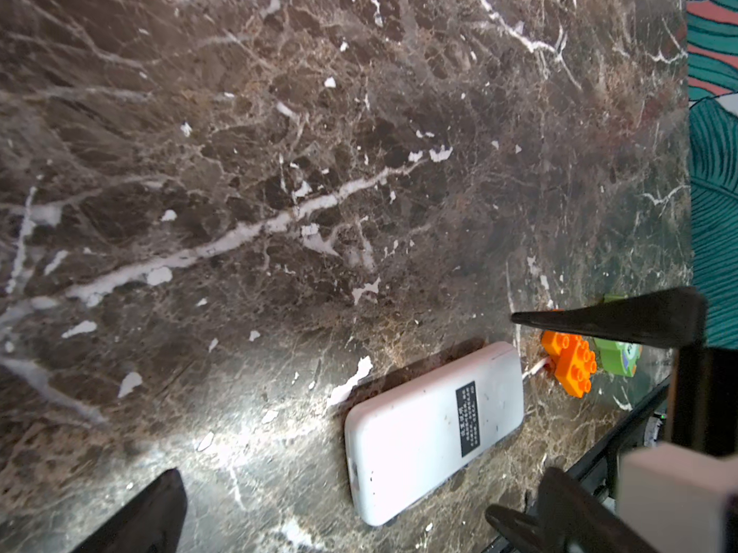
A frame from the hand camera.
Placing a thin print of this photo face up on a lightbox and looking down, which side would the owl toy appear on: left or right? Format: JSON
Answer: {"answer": "right"}
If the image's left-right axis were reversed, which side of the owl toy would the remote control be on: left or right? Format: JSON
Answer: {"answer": "right"}
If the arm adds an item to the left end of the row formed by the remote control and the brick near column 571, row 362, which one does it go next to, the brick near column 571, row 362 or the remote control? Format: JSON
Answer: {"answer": "the remote control"}
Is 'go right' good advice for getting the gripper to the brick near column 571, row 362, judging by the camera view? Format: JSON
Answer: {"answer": "yes"}
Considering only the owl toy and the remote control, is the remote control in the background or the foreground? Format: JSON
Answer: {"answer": "the foreground"}
